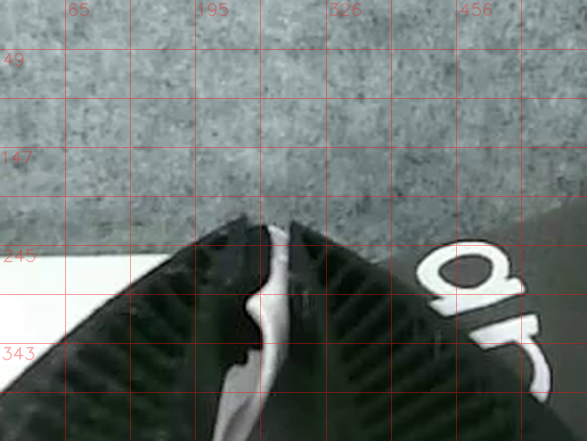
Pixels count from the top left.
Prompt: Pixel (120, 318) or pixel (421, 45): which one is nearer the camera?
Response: Pixel (120, 318).

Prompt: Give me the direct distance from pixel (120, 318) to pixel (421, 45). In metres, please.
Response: 0.066 m.

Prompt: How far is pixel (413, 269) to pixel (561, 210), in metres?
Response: 0.025 m.

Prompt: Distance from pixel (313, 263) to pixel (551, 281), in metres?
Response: 0.035 m.

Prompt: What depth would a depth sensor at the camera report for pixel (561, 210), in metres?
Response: 0.138 m.

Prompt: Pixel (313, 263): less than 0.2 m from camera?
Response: Yes.

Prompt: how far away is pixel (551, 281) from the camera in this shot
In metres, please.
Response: 0.132 m.

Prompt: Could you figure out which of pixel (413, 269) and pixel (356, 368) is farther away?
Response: Pixel (413, 269).

